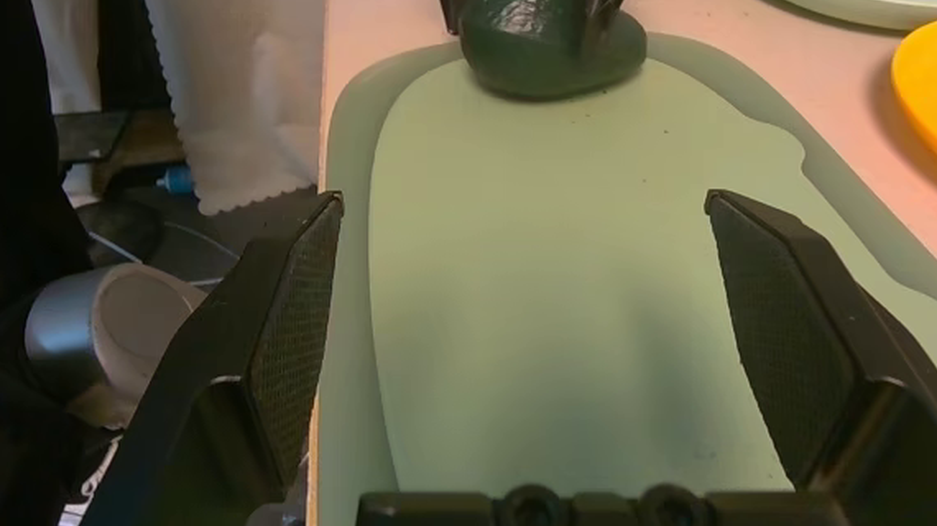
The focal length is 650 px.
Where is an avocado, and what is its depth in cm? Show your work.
Pixel: (521, 23)
Edge pixels: (461, 35), (645, 35)
Size in the image = 645 - 461 = 184 px
Real size ~ 8.8 cm
Distance from the camera = focal length * real size / size in the image = 650 * 8.8 / 184 = 31.1 cm
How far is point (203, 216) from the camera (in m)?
1.151
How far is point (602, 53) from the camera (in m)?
0.294
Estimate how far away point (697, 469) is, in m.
0.173
